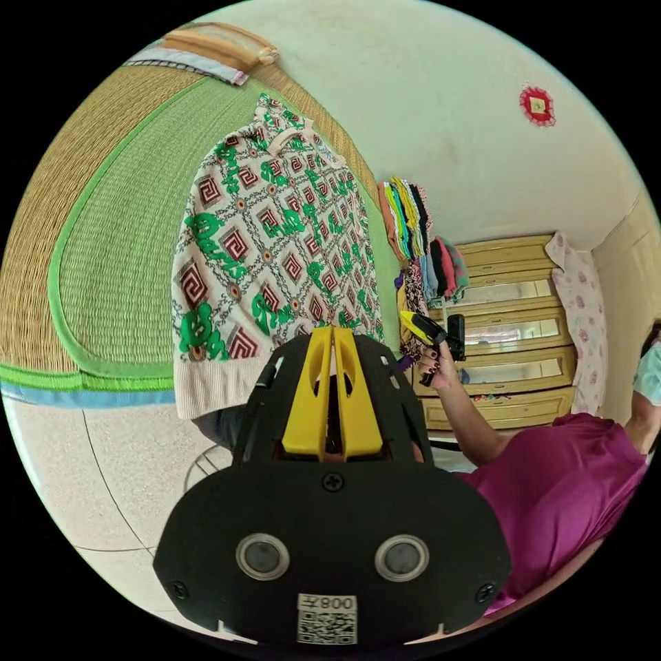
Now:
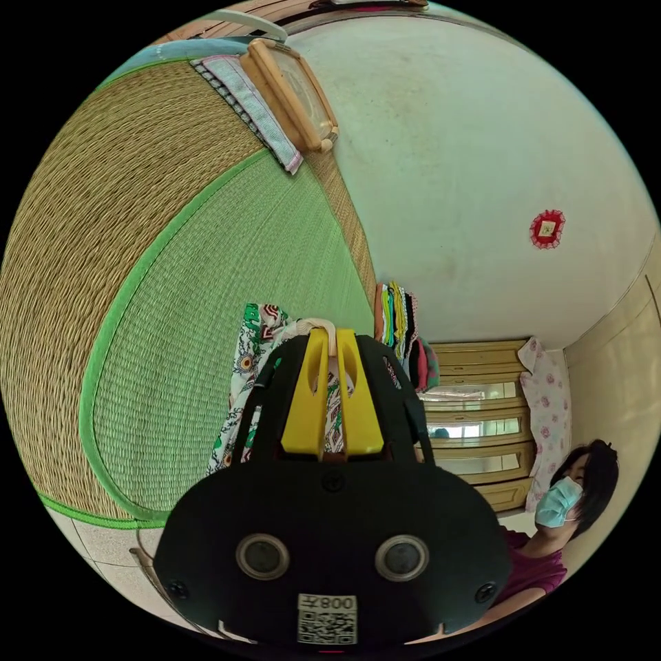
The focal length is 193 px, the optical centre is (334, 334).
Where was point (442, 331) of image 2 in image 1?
[462, 229]
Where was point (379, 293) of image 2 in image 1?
[381, 191]
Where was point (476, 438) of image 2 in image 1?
[515, 341]
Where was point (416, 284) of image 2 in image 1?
[419, 171]
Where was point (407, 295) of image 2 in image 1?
[411, 185]
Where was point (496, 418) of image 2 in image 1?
[533, 319]
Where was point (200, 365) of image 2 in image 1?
[162, 210]
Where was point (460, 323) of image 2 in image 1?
[479, 217]
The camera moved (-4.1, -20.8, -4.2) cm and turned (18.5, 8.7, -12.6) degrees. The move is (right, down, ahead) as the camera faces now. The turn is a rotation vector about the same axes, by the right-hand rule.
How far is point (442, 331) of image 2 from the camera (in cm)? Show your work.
Match in image 1: (462, 229)
Lens distortion: too large to triangulate
Depth by eye ≈ 214.3 cm
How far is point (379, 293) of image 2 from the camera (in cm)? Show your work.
Match in image 1: (381, 191)
Lens distortion: too large to triangulate
Depth by eye ≈ 145.4 cm
